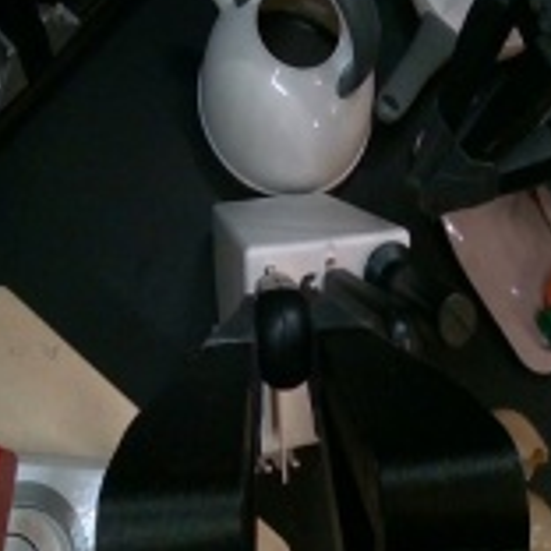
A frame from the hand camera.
Comparing how far the block @ 309,245 and point 538,475 are from the camera, the farther is point 538,475.
Comparing how far the white kettle @ 287,75 and point 376,83 are from the camera, the farther is point 376,83.
Comparing how far point 316,146 and point 545,100 are from the camera, the farther is point 316,146.
Comparing how far point 40,256 and point 531,121 are from the camera, the farther is point 40,256.
